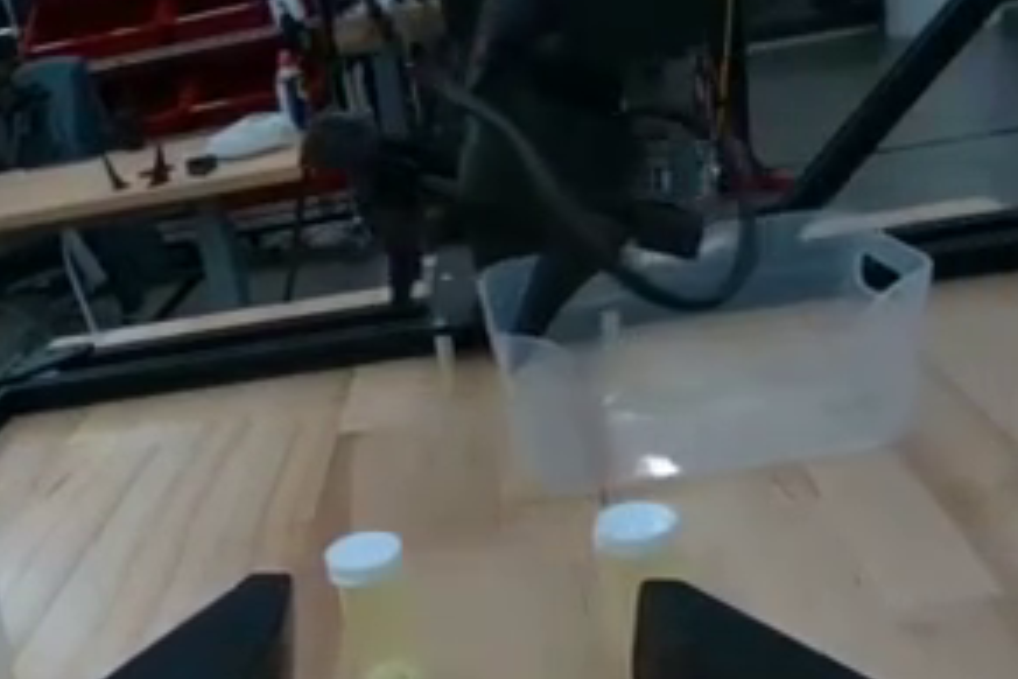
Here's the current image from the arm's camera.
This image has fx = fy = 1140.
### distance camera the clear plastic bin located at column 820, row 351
50.3 cm.

